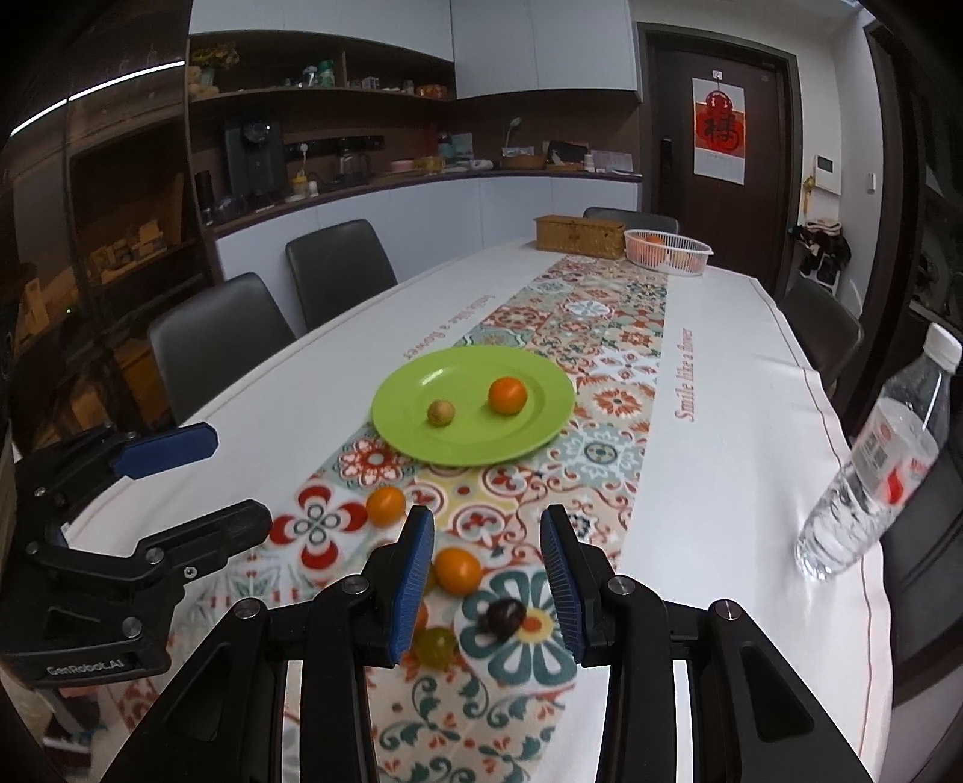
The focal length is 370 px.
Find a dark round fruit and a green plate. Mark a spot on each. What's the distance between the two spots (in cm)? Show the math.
Dark round fruit: at (506, 612), depth ≈ 20.5 cm
Green plate: at (459, 376), depth ≈ 45.6 cm
Gap in the image plane ≈ 17.4 cm
Depth gap = 45.6 − 20.5 = 25.1 cm
Total distance = √(gap in the image plane² + depth gap²) = √(17.4² + 25.1²) = 30.5 cm
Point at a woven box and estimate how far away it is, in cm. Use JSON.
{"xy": [557, 232], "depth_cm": 97.4}
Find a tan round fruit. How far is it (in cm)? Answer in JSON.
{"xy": [439, 411], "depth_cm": 37.3}
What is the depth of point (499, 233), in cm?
197.3
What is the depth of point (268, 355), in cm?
84.4
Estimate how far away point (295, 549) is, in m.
0.269
